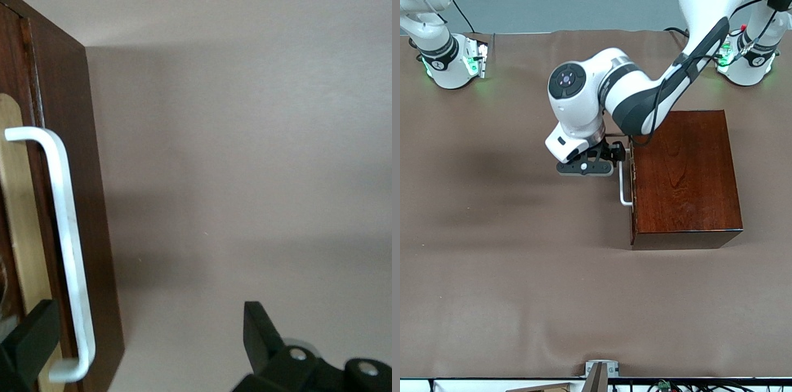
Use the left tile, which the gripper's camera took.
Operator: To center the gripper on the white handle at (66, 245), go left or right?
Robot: Left
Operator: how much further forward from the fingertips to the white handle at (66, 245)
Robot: 3.0 cm
